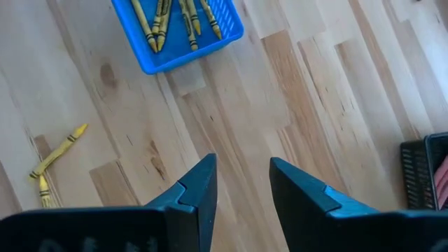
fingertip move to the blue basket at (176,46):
Left: 3.0 in, then up: 1.9 in, then forward: 8.2 in.
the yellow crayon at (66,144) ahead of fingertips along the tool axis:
6.1 in.
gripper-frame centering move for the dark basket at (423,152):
Right: 8.5 in, then down: 2.6 in.
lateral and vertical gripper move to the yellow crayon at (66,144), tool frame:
Left: 8.2 in, then down: 2.5 in.
